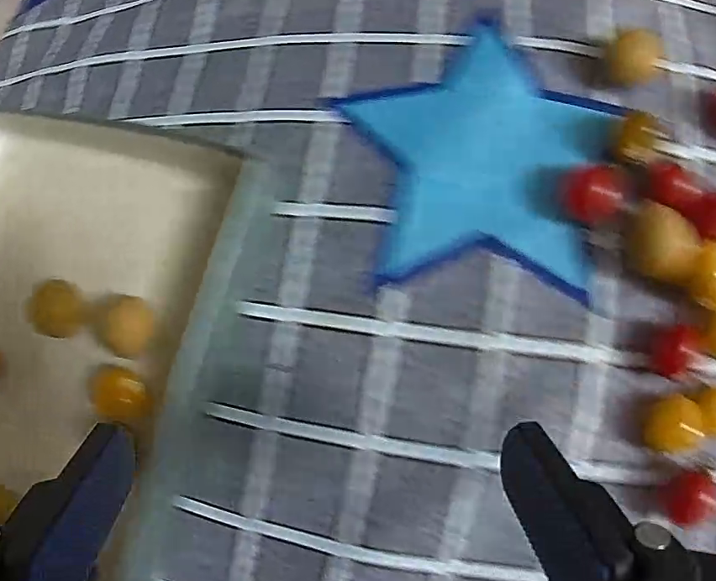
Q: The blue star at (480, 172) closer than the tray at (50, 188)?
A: yes
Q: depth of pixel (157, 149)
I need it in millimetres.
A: 208
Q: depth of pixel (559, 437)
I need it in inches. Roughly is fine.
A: 7
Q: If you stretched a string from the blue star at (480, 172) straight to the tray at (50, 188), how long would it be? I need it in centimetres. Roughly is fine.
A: 22
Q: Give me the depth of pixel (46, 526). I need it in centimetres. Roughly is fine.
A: 7
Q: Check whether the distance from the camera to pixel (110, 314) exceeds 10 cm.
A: yes
